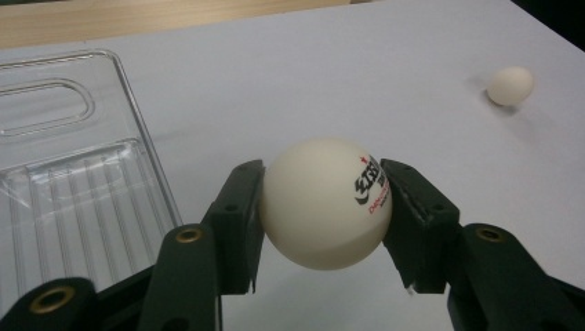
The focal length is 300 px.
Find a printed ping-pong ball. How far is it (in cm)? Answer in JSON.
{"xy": [326, 200], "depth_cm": 6.2}
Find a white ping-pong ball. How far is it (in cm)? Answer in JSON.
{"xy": [511, 87], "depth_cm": 29.5}
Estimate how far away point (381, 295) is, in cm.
18.5
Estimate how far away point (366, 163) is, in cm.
6.7
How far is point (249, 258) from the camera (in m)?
0.072
